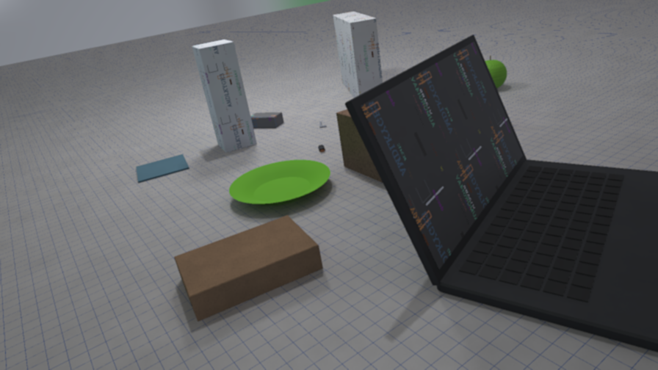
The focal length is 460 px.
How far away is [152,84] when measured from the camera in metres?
1.87

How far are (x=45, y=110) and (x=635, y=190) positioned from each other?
182.8 centimetres

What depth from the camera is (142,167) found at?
909mm

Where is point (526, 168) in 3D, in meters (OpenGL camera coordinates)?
(0.271, 0.023, -0.630)

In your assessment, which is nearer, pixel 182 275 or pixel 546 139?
pixel 182 275

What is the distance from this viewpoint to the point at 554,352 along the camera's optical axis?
35.9 cm

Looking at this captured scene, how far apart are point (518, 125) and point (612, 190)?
0.985ft

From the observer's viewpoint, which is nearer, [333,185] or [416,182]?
[416,182]

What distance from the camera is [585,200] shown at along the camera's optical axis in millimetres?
530

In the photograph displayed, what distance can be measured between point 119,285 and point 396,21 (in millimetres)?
2372

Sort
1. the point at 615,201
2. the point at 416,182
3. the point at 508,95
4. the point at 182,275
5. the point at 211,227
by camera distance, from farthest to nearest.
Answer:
the point at 508,95 → the point at 211,227 → the point at 615,201 → the point at 182,275 → the point at 416,182

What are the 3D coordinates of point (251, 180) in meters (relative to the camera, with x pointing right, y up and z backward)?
(-0.125, 0.007, -0.740)

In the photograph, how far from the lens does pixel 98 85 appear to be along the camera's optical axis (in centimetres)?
206.2

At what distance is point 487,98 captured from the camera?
0.61 m

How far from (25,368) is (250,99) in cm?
99.9

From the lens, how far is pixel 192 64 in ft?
7.26

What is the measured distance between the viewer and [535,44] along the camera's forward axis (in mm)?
1436

